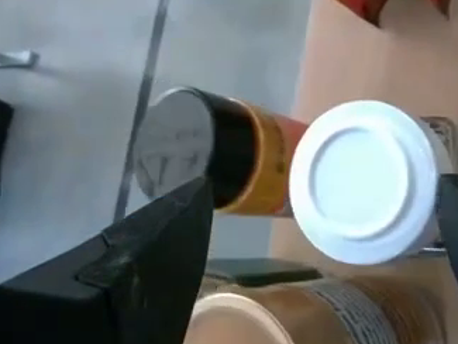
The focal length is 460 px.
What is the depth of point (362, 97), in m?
0.249
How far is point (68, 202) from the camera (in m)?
2.080
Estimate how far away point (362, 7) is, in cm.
23.7
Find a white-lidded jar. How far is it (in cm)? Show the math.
Pixel: (361, 182)
Edges: (336, 107), (436, 242)
Size in the image = sqrt((436 - 336)^2 + (242 - 107)^2) = 168 px
True size: about 4.4 cm
Distance from the camera = focal length * true size / size in the image = 460 * 4.4 / 168 = 12.0 cm
